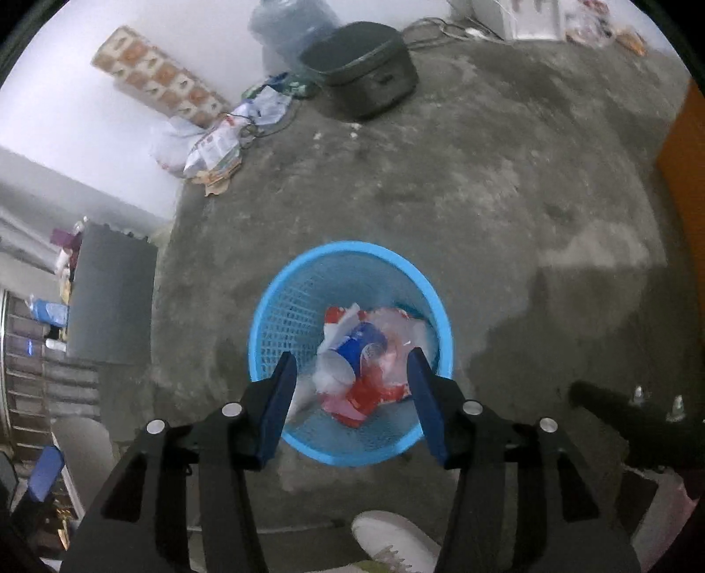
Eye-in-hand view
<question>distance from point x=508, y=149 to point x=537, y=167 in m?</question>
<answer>0.074</answer>
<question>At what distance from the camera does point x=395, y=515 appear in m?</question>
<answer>0.394</answer>
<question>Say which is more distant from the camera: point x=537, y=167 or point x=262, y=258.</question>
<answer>point x=262, y=258</answer>
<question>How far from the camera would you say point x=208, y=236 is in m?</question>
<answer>0.834</answer>
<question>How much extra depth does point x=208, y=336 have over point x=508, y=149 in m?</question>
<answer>0.286</answer>
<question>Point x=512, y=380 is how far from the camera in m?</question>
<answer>0.379</answer>
